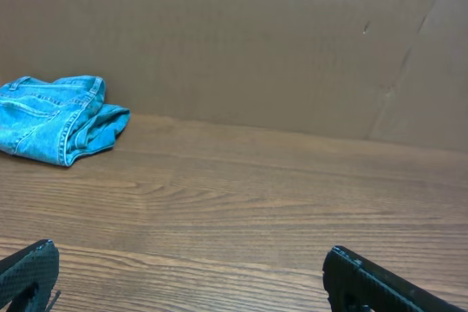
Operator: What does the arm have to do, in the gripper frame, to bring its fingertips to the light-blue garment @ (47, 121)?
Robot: 231 millimetres left, 73 millimetres down, 349 millimetres forward
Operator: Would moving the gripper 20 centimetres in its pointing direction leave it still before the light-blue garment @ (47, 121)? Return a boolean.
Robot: true
